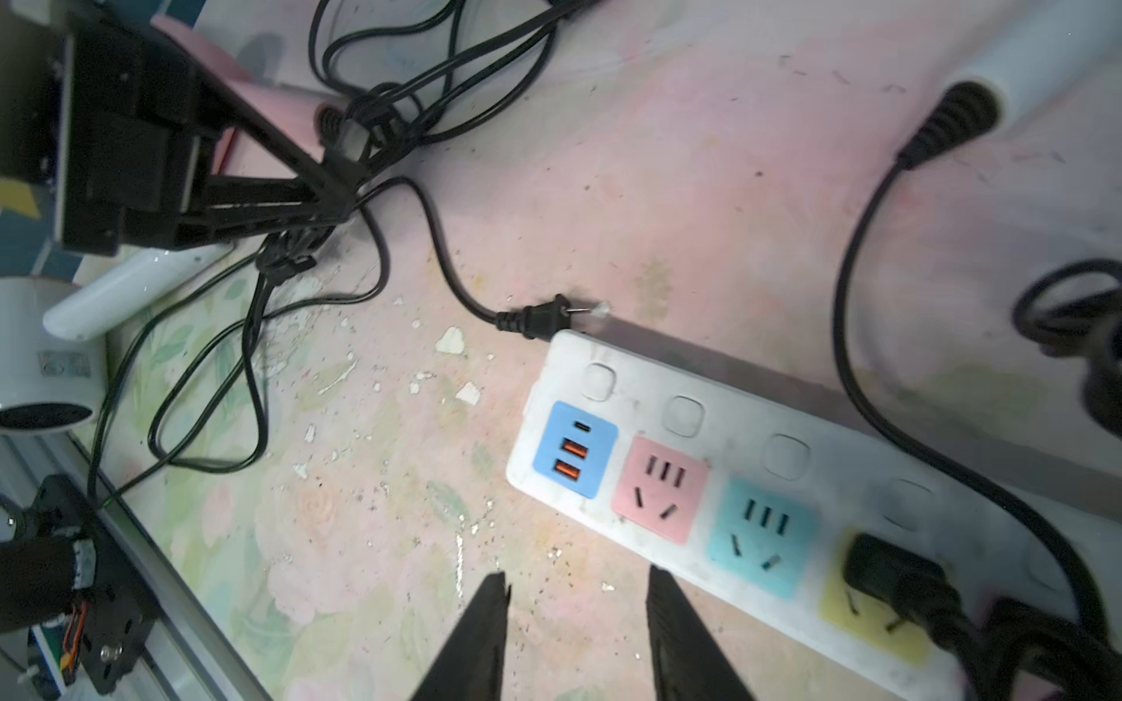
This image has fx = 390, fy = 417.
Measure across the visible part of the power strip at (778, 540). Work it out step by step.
Physical size ~ 7.7 cm
Edge pixels: (742, 609), (840, 427)
Apparent size = sqrt((840 - 742)**2 + (609 - 427)**2) = 207 px
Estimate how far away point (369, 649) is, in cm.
23.6
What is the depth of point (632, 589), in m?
0.196
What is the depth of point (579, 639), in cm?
19.9
